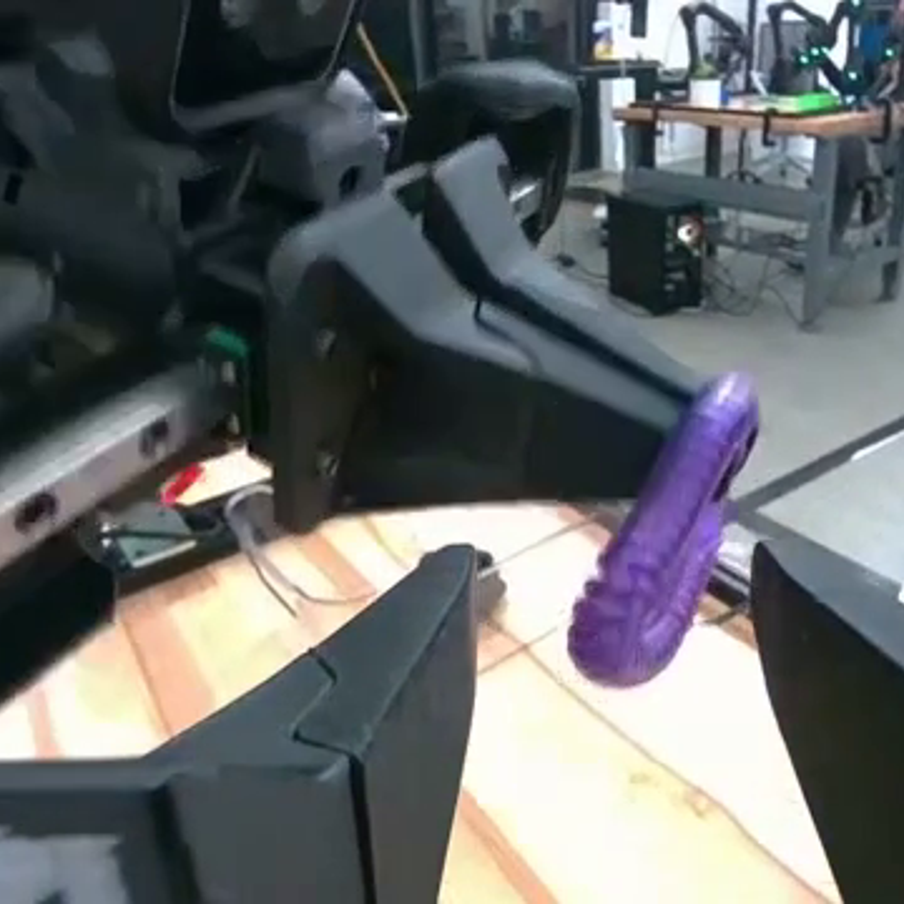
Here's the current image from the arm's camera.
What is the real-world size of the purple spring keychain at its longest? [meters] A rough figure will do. 0.05m
